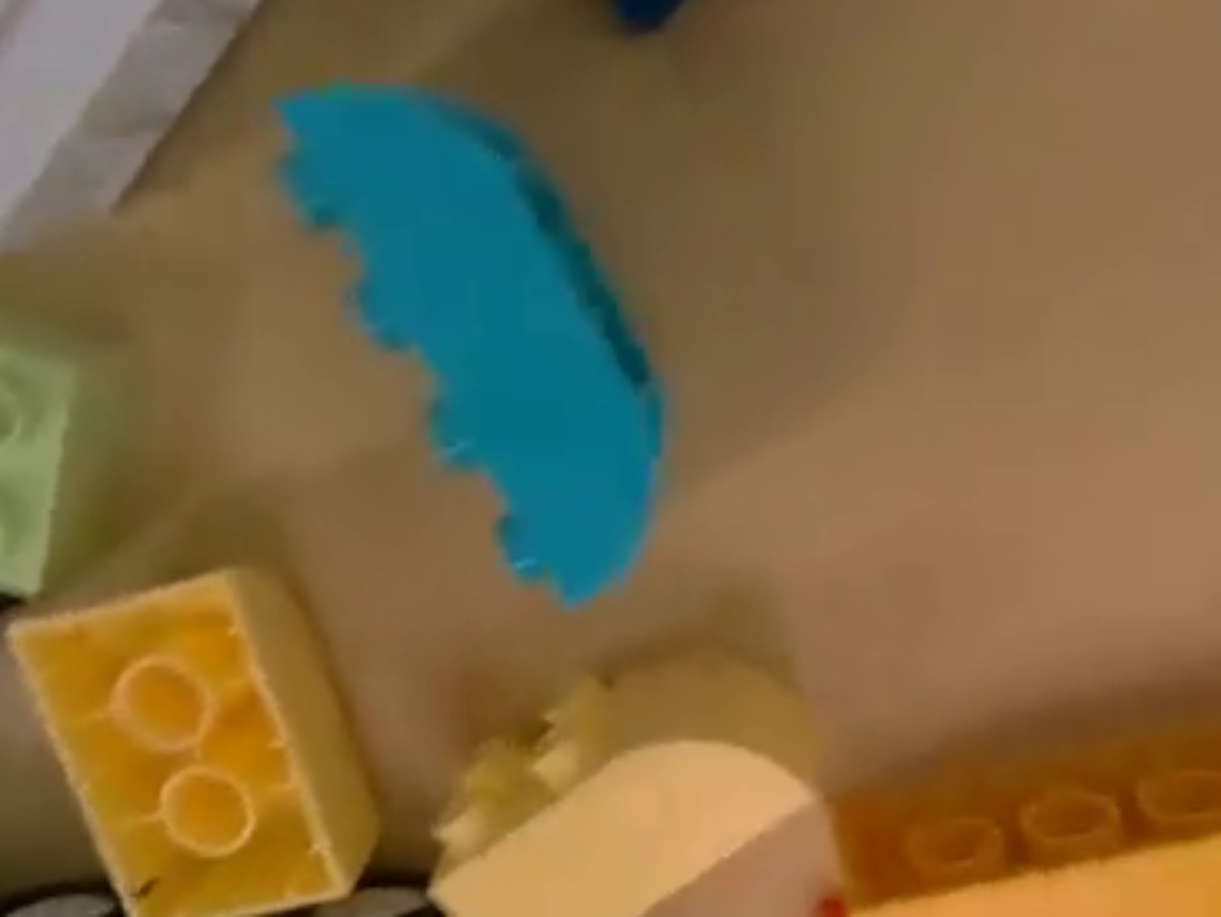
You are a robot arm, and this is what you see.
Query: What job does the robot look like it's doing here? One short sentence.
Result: It looks like it's picking up or sorting loose toy building blocks, though the photo alone doesn't confirm which.
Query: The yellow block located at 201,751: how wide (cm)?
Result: 3.7 cm
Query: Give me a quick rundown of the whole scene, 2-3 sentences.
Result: Several plastic toy bricks are scattered on a plain brownish surface, including a blue curved one lying on its side, a yellow one with its hollow underside showing, and a pale yellow curved one. A light green brick is cut off at the left edge and an orange one at the lower right. A white object shows in the top left corner and a bit of dark blue at the top edge.
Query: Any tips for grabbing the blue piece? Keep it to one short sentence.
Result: Grip it across its narrow width, between the studded edge and the curved back, and watch for slipping on the curve.
